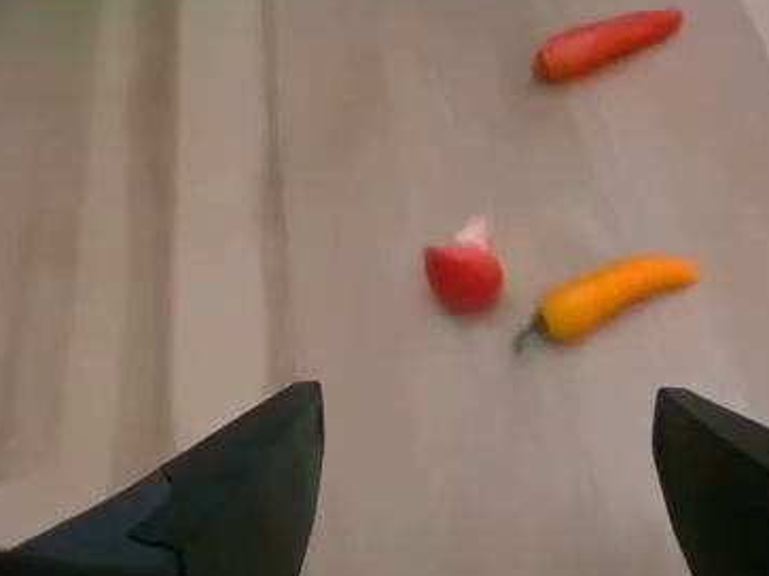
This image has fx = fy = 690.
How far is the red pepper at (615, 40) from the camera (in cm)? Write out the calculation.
Physical span ≈ 5.7 cm
Opposite edges: (534, 65), (682, 21)
Span in pixels = √((682 - 534)² + (65 - 21)²) = 154 px
Distance = focal length · physical span / span in pixels = 690 · 5.7 / 154 = 25.5 cm
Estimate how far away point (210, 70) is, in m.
0.307
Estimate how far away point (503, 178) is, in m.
0.249
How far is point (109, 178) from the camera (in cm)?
29.6
